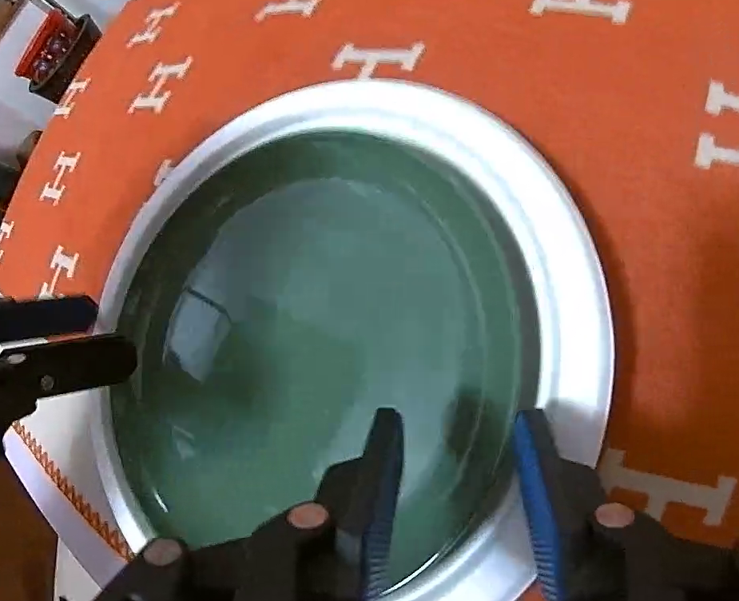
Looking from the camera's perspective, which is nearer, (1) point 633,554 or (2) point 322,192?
(1) point 633,554

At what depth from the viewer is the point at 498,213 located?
0.493 ft

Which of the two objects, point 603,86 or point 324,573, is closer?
point 324,573

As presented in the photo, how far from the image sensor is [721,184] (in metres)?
0.136

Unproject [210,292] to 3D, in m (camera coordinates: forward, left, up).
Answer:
(0.202, 0.069, 0.003)

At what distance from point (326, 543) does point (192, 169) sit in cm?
19.0

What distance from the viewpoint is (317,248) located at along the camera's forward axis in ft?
0.596

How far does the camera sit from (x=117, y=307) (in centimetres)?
21.7

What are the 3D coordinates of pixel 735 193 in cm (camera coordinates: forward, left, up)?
(13.3, -12.6, 3.9)

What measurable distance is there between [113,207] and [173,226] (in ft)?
0.306

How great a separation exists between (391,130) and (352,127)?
18 millimetres

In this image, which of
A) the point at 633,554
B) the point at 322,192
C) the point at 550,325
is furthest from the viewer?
the point at 322,192

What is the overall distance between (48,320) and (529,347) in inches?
8.21

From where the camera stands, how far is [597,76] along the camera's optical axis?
16.7 cm

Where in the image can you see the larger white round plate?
(585, 337)

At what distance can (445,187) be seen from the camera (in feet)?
0.521

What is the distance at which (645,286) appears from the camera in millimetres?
140

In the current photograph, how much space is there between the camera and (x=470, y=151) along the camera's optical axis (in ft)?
0.525
